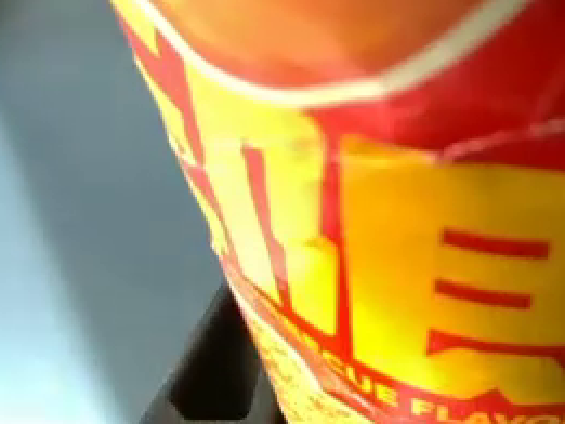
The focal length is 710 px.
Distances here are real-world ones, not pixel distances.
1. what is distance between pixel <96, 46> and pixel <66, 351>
approximately 12.7 centimetres
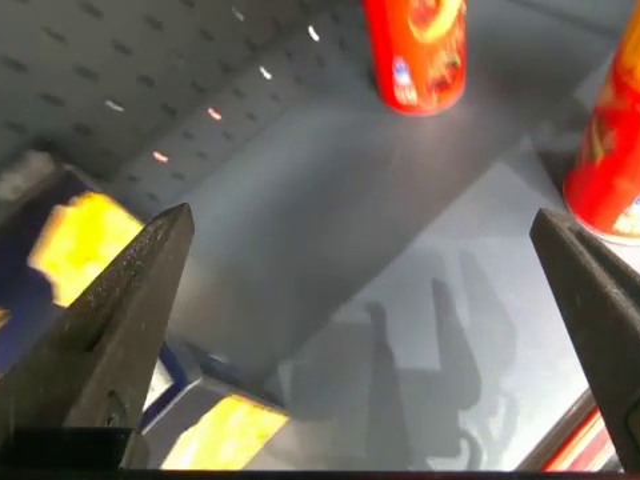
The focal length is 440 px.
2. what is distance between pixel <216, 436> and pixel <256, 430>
approximately 2.8 centimetres
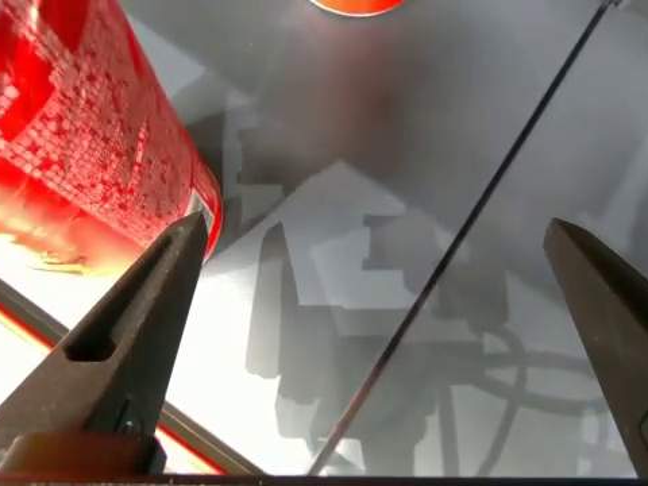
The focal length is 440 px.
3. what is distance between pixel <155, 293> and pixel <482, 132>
approximately 16.8 centimetres
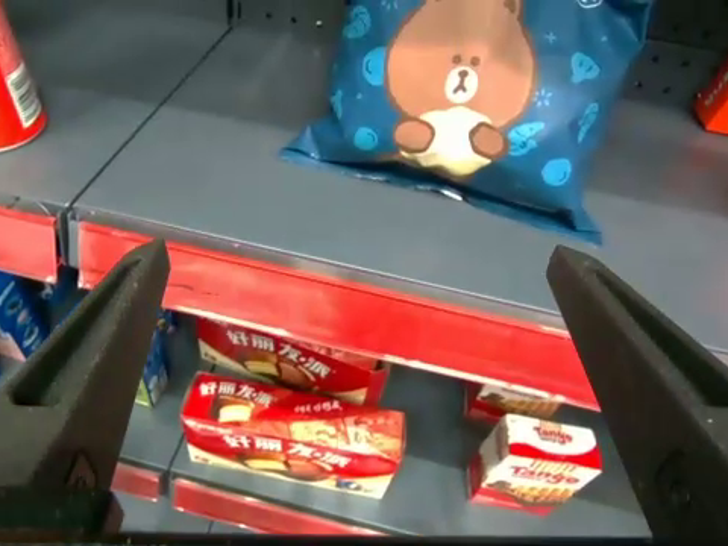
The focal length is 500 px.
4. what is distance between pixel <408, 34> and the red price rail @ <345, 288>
approximately 12.8 centimetres
